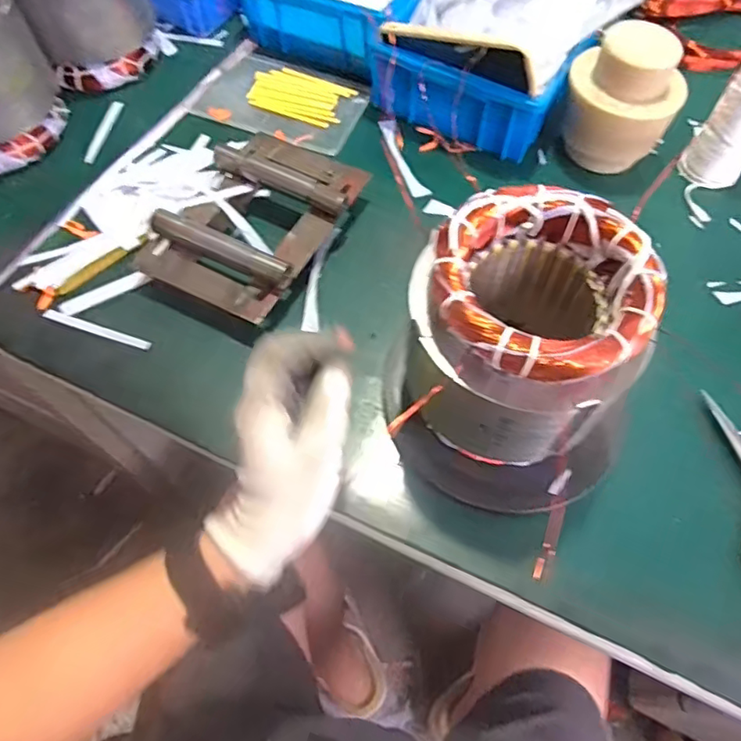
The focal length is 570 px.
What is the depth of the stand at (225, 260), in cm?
52.7
